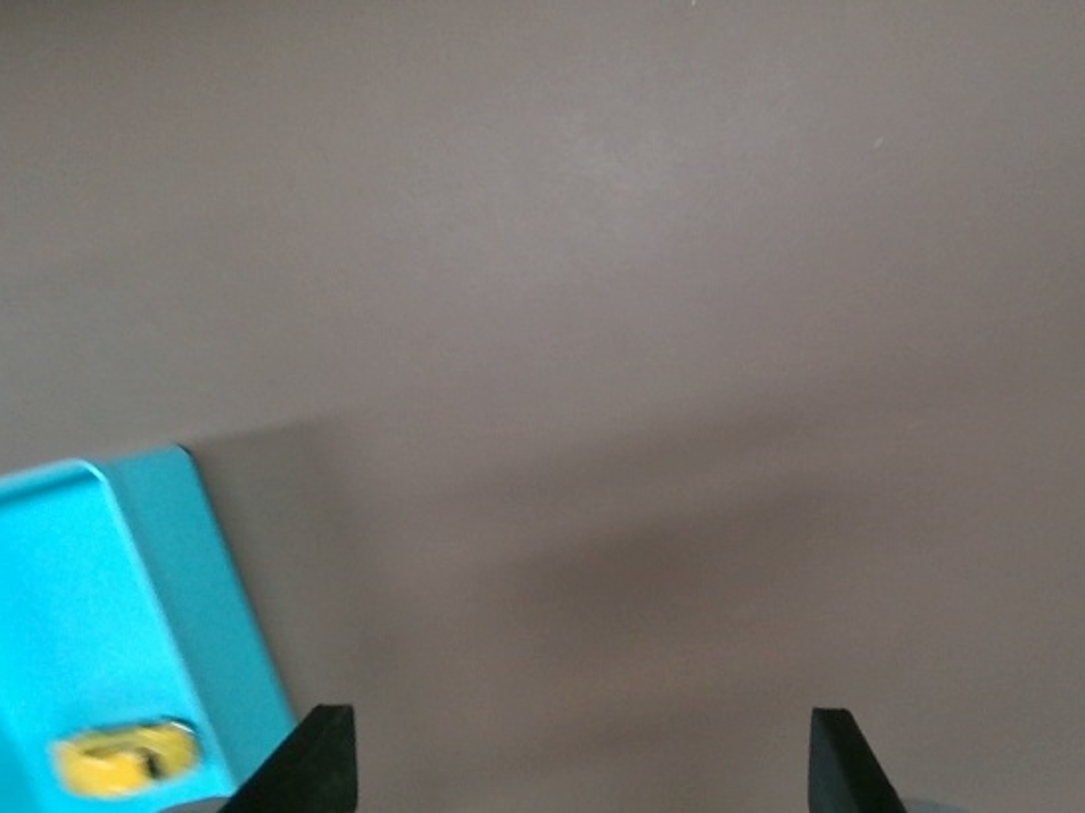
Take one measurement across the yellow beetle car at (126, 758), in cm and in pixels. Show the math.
Physical size ≈ 5.4 cm
Endpoints: (122, 725), (132, 796)
Size in the image = √((132 - 122)² + (796 - 725)²) = 72 px
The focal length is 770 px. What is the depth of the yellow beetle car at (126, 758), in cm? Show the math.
Depth = focal length · physical size / size in the image = 770 · 5.4 / 72 = 57.8 cm
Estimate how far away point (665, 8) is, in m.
0.51
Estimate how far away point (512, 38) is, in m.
0.51
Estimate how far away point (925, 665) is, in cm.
59.5
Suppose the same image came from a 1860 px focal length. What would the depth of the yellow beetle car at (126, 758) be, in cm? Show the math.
Depth = focal length · physical size / size in the image = 1860 · 5.4 / 72 = 139.5 cm
